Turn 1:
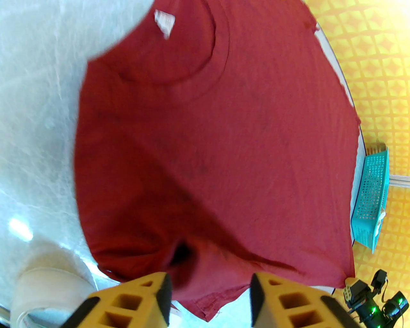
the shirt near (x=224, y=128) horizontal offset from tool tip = right 3.1 cm
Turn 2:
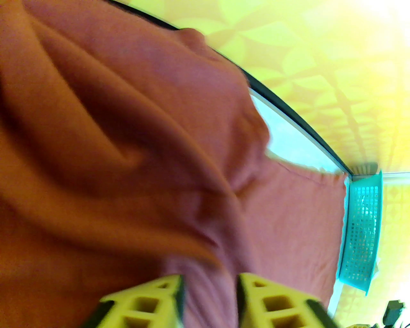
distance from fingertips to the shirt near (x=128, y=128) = 7.0 cm
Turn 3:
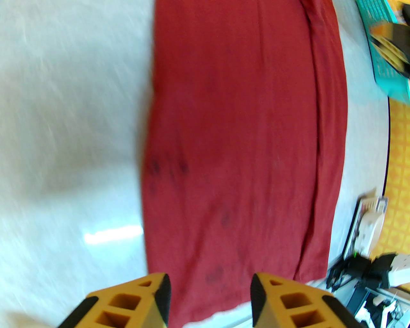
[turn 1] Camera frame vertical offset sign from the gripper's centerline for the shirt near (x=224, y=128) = up
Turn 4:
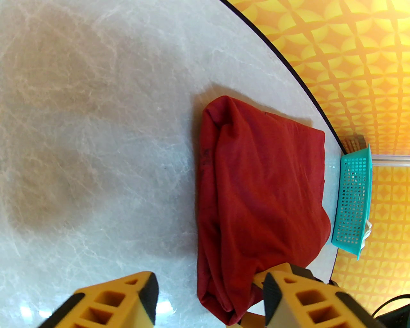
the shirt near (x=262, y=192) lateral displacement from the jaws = right 6.5 cm
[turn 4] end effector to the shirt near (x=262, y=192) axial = 10.4 cm
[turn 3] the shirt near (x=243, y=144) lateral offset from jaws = right 4.4 cm
